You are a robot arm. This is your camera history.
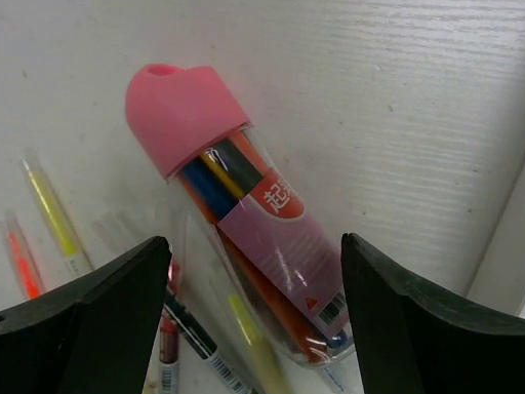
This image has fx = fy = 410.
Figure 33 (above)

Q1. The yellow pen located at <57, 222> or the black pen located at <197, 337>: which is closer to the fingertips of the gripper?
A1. black pen

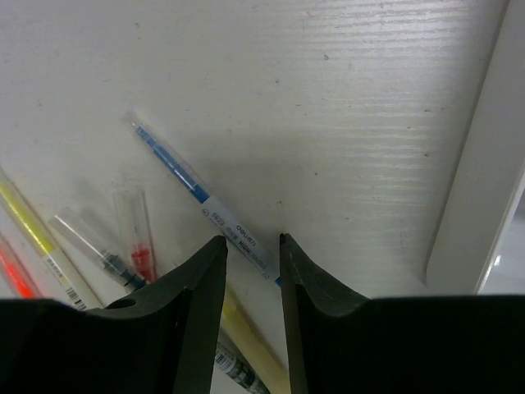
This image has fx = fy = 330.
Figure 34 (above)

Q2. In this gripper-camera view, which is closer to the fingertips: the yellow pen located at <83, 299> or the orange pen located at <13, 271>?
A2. yellow pen

